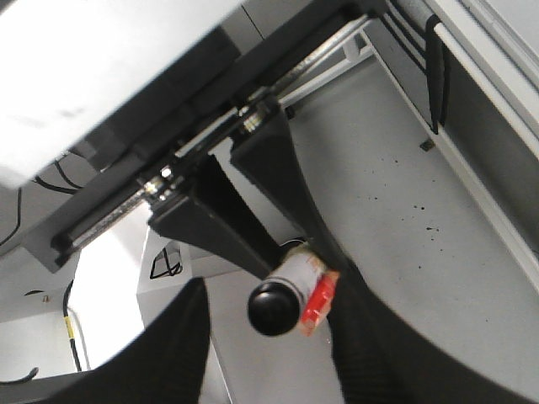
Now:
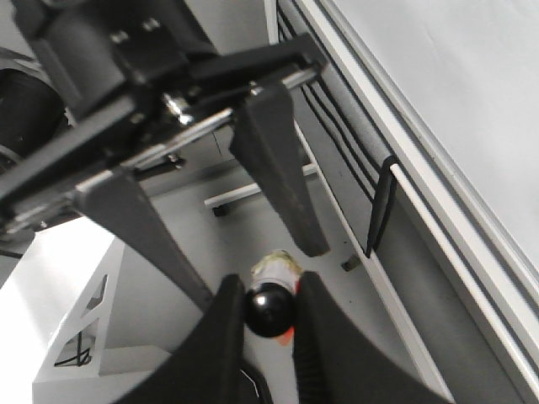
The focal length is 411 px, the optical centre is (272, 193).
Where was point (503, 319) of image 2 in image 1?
out of view
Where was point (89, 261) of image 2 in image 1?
hidden
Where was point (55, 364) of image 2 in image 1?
[150, 278]
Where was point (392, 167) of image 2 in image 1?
[435, 28]
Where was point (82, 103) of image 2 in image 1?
moved
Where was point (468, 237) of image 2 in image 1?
[521, 93]
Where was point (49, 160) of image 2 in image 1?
moved
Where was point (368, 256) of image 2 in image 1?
[436, 132]
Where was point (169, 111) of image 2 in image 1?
moved
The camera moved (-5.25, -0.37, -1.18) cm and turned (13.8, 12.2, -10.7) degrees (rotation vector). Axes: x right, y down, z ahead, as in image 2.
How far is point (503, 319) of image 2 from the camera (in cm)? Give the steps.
Match in image 1: out of view, so can't triangulate
Estimated depth ≈ 37.0 cm
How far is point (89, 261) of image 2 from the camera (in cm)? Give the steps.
Match in image 1: hidden, so can't triangulate
Estimated depth ≈ 45.9 cm
